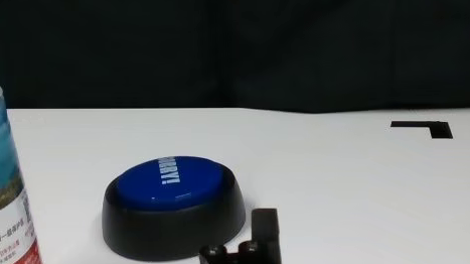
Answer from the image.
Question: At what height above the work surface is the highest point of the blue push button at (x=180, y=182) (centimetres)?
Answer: 4.1

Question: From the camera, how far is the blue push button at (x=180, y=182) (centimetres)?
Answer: 35.2

